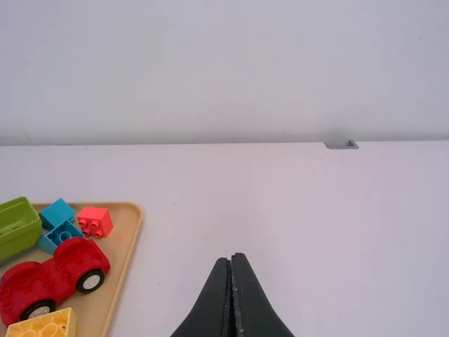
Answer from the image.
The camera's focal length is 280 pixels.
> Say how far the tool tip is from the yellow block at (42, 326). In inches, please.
Distance is 9.3 inches.
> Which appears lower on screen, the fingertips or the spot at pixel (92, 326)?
The spot at pixel (92, 326) is lower in the shot.
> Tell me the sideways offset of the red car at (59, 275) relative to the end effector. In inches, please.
Looks like 6.7 inches left.
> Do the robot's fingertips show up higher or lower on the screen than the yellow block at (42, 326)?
The robot's fingertips are higher in the photo.
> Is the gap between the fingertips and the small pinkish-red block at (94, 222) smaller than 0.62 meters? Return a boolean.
True
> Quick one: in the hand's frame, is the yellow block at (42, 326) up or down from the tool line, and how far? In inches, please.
The up/down move of the end effector in its own frame that lines it up with the yellow block at (42, 326) is 6.0 inches down.
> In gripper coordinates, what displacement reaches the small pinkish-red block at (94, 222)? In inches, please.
It's 6.5 inches left, 5.0 inches down and 7.8 inches forward.
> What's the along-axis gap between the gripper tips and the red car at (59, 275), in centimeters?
About 12.7 centimeters.
